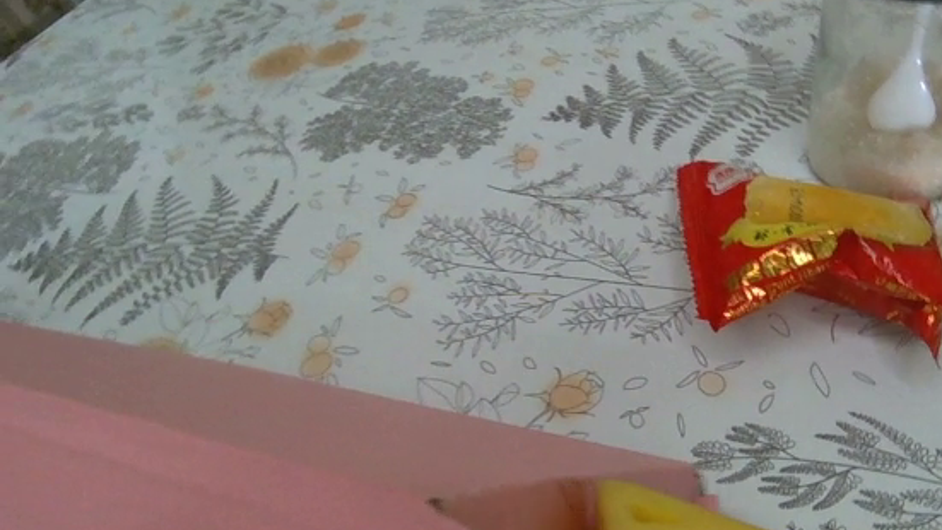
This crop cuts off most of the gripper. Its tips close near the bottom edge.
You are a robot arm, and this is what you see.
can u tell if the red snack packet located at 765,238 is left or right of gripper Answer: right
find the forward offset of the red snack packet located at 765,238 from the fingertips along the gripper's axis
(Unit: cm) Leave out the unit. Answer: 12.8
